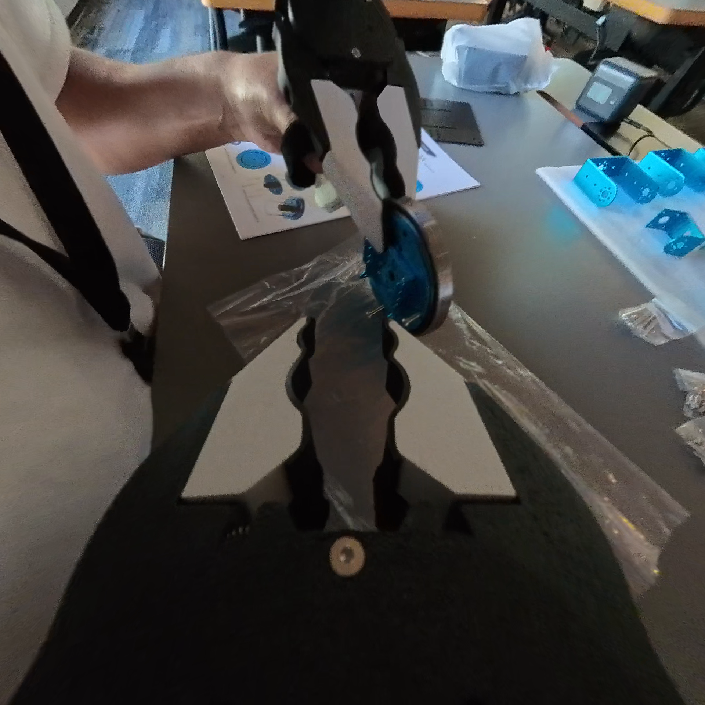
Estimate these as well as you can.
the printed instruction sheet @ (267,194) depth (centimeters) = 31.8
range to the spot at pixel (335,463) (centimeters) = 18.6
depth to the spot at pixel (81,371) (centimeters) = 15.6
extra camera distance the spot at pixel (435,68) compared to the spot at pixel (80,523) (centimeters) = 39.3
depth at the spot at pixel (560,51) (centimeters) = 262.3
Euclidean distance the spot at pixel (81,371) to the printed instruction sheet @ (267,194) (centimeters) = 24.7
